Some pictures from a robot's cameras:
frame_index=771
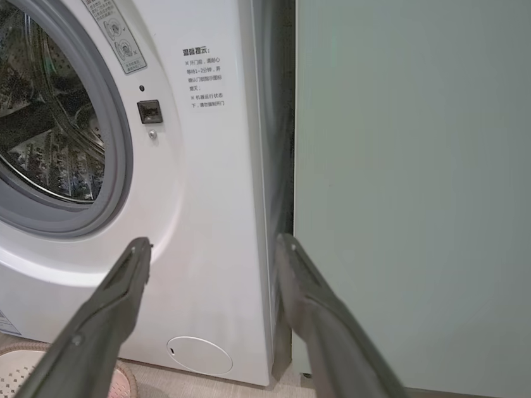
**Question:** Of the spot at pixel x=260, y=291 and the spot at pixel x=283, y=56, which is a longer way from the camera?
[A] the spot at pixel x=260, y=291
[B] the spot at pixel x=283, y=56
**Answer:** A

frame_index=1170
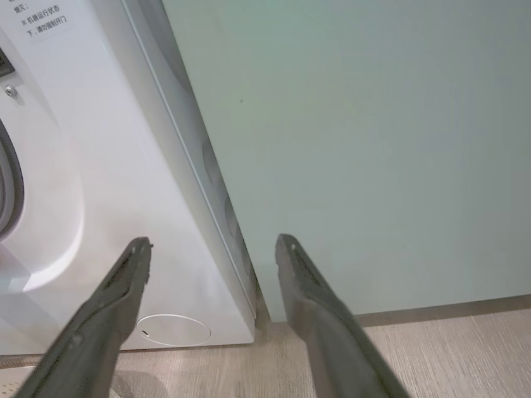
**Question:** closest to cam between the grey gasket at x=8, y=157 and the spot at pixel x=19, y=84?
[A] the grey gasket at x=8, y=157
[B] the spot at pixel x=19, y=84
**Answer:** B

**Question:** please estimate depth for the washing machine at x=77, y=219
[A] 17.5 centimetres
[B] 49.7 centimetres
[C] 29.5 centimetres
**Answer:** C

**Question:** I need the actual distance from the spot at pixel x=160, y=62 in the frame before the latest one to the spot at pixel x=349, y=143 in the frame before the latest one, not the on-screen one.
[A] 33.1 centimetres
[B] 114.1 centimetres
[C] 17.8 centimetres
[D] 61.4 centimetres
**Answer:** C

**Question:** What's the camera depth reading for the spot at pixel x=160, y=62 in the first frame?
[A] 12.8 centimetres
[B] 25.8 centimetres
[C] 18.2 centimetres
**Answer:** B

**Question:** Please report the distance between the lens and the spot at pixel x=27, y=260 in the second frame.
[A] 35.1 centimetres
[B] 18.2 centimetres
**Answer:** A

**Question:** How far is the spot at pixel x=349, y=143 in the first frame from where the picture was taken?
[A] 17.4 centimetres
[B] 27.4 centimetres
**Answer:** B

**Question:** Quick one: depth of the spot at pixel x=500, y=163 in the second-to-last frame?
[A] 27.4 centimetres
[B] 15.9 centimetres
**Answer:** A

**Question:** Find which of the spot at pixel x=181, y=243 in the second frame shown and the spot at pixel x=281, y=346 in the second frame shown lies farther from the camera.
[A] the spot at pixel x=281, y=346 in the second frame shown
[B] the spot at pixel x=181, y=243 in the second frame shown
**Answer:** A

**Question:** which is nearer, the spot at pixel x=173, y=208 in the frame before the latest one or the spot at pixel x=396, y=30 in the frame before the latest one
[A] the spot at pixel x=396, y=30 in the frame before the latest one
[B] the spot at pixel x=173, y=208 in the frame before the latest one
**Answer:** A

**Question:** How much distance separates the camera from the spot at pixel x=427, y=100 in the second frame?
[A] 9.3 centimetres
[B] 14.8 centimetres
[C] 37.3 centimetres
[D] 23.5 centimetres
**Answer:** D

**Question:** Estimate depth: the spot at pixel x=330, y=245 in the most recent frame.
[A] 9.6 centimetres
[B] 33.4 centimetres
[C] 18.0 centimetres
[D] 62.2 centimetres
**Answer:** B

